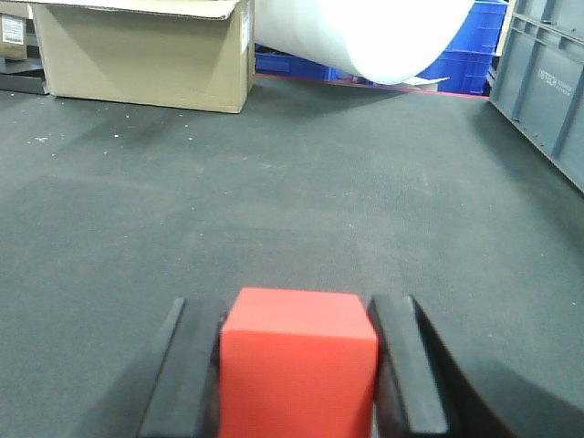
### I'd like the distance from the camera to the brown cardboard box @ (147, 59). Give it in m. A rough figure will do.
1.01 meters

### Let me know the depth of the dark grey textured tabletop @ (301, 202). Give it in m. A rough figure will do.
0.73 meters

### Find the distance between the small bright-red matte cube and the camera. Give it in m. A rough figure will do.
0.09 meters

### How far apart, point to point, are point (284, 211) and point (336, 138), in m? A rough figure will do.
0.33 meters

